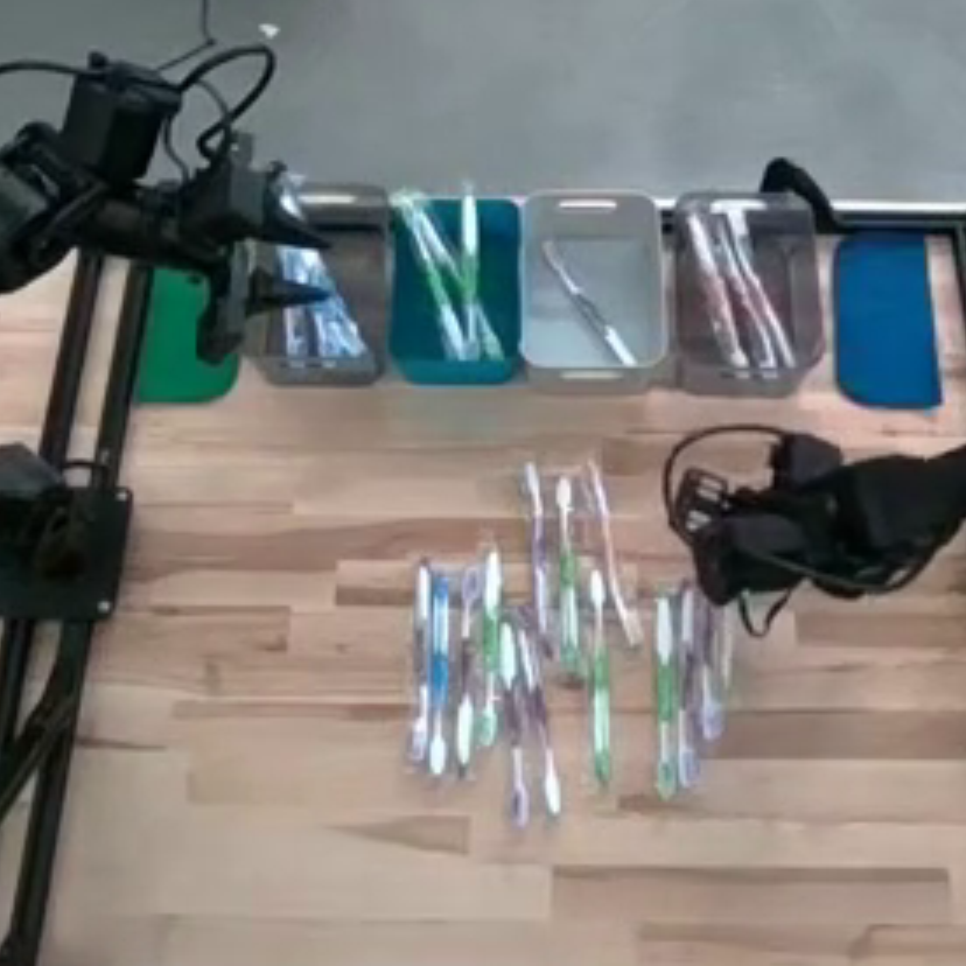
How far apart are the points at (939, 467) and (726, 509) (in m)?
0.205
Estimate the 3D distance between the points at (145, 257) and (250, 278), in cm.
7.6
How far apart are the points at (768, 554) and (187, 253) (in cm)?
47.6
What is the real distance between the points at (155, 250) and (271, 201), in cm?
10.3
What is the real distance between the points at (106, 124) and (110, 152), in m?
0.019
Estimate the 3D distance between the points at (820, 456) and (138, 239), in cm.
56.0
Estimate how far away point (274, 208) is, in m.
0.877
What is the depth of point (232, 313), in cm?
80.6
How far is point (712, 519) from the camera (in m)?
0.913
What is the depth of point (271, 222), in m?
0.883
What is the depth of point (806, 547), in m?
0.804
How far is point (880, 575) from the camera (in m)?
0.776
